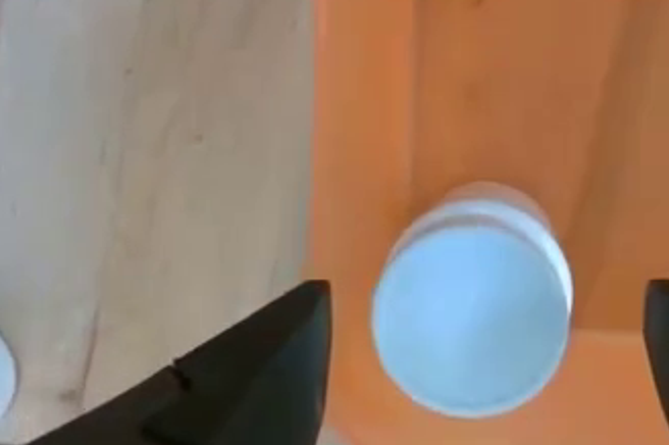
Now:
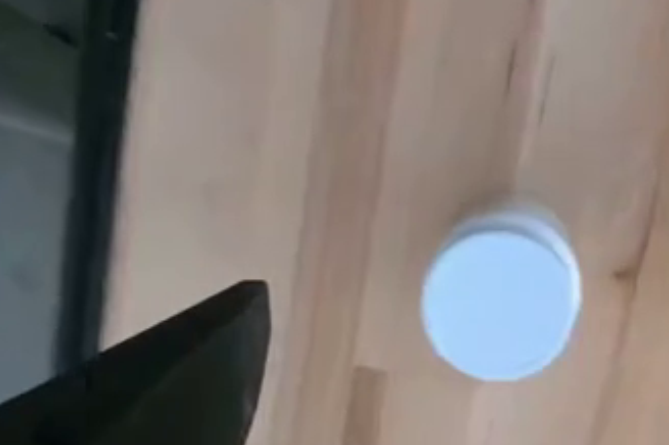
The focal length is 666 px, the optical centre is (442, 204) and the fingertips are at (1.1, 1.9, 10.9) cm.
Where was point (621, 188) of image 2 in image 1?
[63, 313]
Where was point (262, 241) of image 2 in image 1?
out of view
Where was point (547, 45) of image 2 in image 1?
out of view
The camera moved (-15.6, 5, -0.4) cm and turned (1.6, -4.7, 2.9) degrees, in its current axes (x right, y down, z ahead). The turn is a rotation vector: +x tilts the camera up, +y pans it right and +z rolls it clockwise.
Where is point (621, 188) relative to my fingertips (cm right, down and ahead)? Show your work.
Same point in image 1: (63, 313)
Lens distortion: small
Without the rotation = (63, 313) rotated by (-1.6, 4.7, -2.9) degrees = (137, 344)
Shift in x = 137 - 621 = -484 px
Pixels from centre = 137 - 442 = -305 px
Depth = (focal length * move right - pixels from centre * move ahead) / shift = (666 * (-15.6) - (-305) * (-0.4)) / (-484) = (-10389.6 - 122) / (-484) = -10511.6 / (-484) = 21.7 cm
Right of the camera = (x - centre x) * depth / focal length = (621 - 442) * 21.7 / 666 = 5.8 cm
Down from the camera = (y - centre y) * depth / focal length = (188 - 204) * 21.7 / 666 = -0.5 cm
From the fingertips = (right, down, depth) - fingertips = (5.8, -0.5, 21.7) - (1.1, 1.9, 10.9) = (4.7, -2.4, 10.8) cm
Would the fingertips close on that exact spot? no
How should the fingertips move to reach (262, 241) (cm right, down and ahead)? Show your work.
Same point in image 1: out of view, so can't triangulate
Depth: about 23.5 cm
Right of the camera = (x - centre x) * depth / focal length = (262 - 442) * 23.5 / 666 = -6.4 cm
Down from the camera = (y - centre y) * depth / focal length = (241 - 204) * 23.5 / 666 = 1.3 cm
From the fingertips = (right, down, depth) - fingertips = (-6.4, 1.3, 23.5) - (1.1, 1.9, 10.9) = (-7.5, -0.6, 12.6) cm
Would the fingertips close on that exact spot? no
